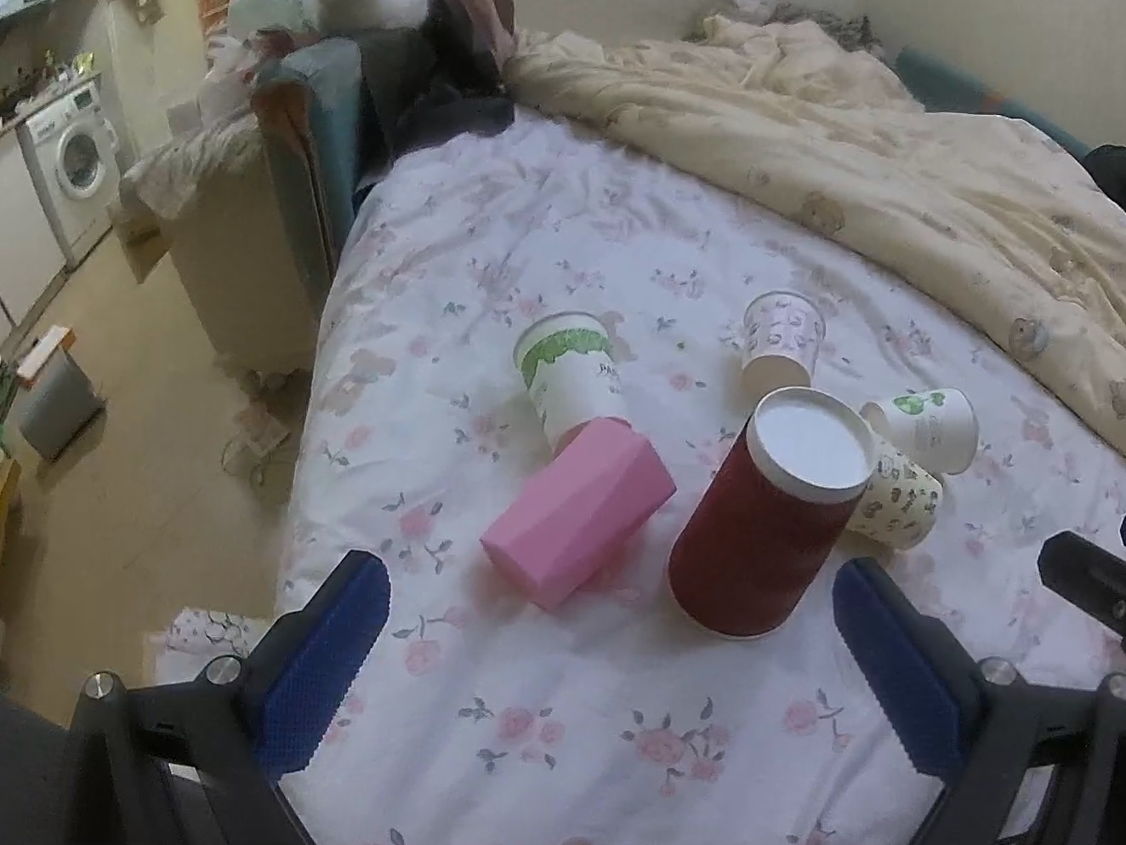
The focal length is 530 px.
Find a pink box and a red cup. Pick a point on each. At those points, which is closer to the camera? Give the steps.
Pink box: at (575, 513), depth ≈ 25.5 cm
Red cup: at (759, 536), depth ≈ 21.4 cm
Depths: 21.4 < 25.5
Closer: red cup
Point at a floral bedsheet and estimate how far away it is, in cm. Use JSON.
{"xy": [514, 762], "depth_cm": 20.2}
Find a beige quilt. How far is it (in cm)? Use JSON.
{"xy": [977, 209], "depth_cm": 59.1}
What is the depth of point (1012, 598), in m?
0.274
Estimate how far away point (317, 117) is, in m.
0.399
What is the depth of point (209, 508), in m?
0.766
